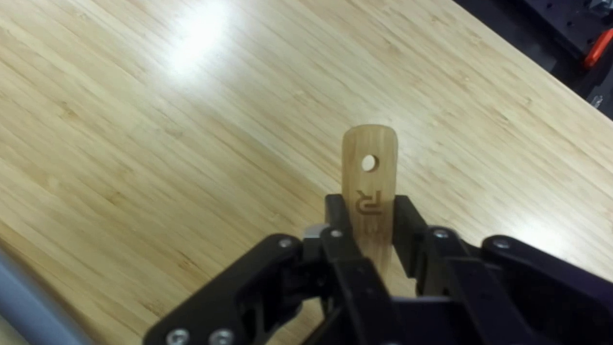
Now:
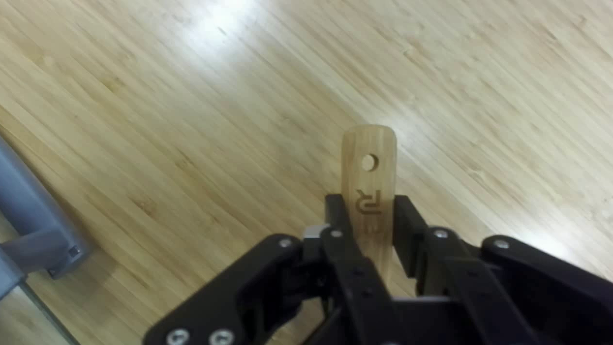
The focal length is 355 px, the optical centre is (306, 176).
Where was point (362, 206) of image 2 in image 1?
moved
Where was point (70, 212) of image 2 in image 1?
[84, 321]
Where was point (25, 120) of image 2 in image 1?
[35, 240]
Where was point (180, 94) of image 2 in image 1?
[178, 202]
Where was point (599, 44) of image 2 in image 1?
[544, 120]
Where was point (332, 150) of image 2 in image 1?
hidden
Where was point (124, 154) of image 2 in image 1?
[130, 262]
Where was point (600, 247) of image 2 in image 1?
hidden
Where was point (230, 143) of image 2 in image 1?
[226, 241]
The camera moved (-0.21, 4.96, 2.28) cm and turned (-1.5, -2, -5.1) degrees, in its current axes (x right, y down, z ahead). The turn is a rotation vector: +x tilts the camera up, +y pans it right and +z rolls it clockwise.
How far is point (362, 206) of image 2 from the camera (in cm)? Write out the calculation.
Match in image 1: it moved, so can't triangulate
Depth ≈ 16.1 cm
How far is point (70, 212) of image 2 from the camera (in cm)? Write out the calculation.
Match in image 1: (84, 321)
Lens distortion: small
Corrected for the turn = (84, 321) rotated by (1.5, 2, 5.1) degrees = (92, 288)
Shift in y = 288 - 212 = 76 px
Pixels from centre = 288 - 176 = 112 px
Depth = (focal length * move down - pixels from centre * move ahead) / shift = (355 * 4.96 - 112 * 2.28) / 76 = (1760.8 - 255.36) / 76 = 1505.44 / 76 = 19.8 cm
